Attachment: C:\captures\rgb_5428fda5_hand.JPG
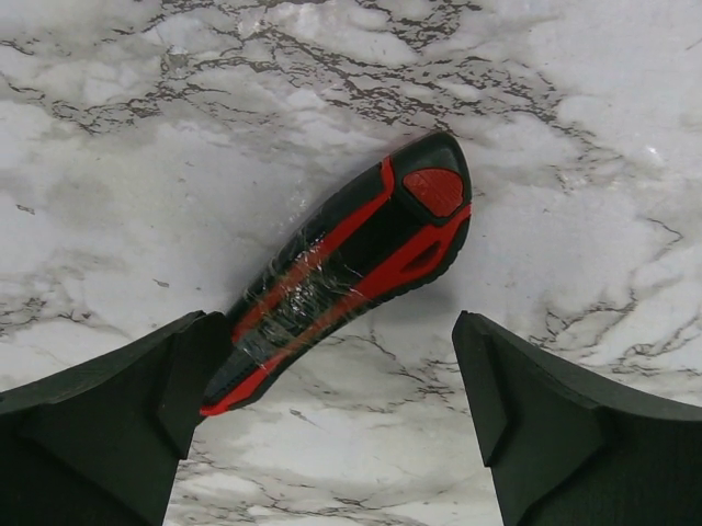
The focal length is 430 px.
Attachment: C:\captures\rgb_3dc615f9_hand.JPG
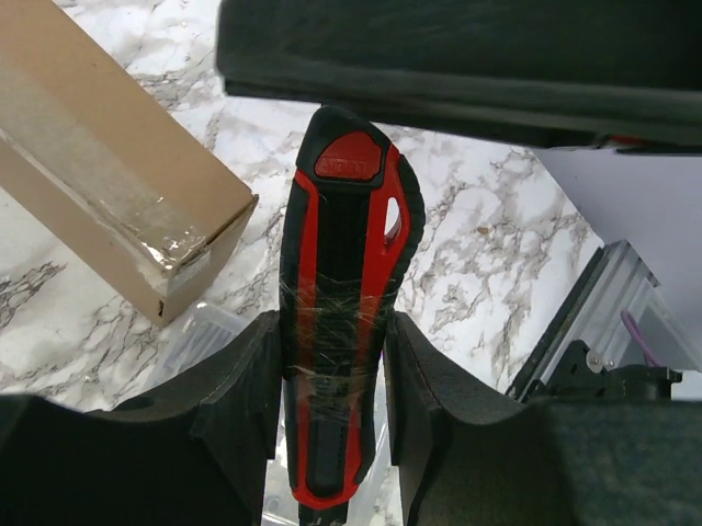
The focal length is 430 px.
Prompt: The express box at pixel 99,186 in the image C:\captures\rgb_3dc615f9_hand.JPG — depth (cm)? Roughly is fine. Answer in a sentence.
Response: The range from the camera to the express box at pixel 99,186 in the image C:\captures\rgb_3dc615f9_hand.JPG is 19 centimeters.

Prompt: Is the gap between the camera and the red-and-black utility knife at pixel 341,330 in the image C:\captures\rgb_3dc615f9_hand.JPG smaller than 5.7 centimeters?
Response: no

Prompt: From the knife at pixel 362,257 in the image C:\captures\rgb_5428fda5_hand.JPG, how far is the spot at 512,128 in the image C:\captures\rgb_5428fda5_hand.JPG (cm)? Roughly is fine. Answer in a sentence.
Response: Measured point to point, the knife at pixel 362,257 in the image C:\captures\rgb_5428fda5_hand.JPG and the spot at 512,128 in the image C:\captures\rgb_5428fda5_hand.JPG are 6 centimeters apart.

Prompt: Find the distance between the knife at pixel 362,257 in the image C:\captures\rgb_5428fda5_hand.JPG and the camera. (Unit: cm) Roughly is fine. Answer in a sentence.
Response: In camera coordinates, the knife at pixel 362,257 in the image C:\captures\rgb_5428fda5_hand.JPG has a depth of 13 centimeters.

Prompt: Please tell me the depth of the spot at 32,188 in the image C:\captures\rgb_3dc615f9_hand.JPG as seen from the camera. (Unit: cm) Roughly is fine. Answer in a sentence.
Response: The spot at 32,188 in the image C:\captures\rgb_3dc615f9_hand.JPG is at a depth of 23 centimeters.

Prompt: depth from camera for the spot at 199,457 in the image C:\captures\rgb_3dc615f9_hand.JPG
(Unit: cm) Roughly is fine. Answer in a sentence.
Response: Relative to the camera, the spot at 199,457 in the image C:\captures\rgb_3dc615f9_hand.JPG sits at a depth of 6 centimeters.

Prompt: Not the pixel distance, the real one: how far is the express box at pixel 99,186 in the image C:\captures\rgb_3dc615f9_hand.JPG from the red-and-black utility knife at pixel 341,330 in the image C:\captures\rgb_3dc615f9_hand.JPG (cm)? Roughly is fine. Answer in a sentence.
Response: The straight-line distance between the express box at pixel 99,186 in the image C:\captures\rgb_3dc615f9_hand.JPG and the red-and-black utility knife at pixel 341,330 in the image C:\captures\rgb_3dc615f9_hand.JPG is 13 centimeters.

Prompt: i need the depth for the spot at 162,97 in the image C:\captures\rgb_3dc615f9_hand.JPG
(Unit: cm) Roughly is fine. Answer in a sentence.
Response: The z-distance from the camera to the spot at 162,97 in the image C:\captures\rgb_3dc615f9_hand.JPG is 40 centimeters.

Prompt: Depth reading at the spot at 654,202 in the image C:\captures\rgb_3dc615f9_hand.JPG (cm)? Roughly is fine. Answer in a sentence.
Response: Relative to the camera, the spot at 654,202 in the image C:\captures\rgb_3dc615f9_hand.JPG sits at a depth of 59 centimeters.

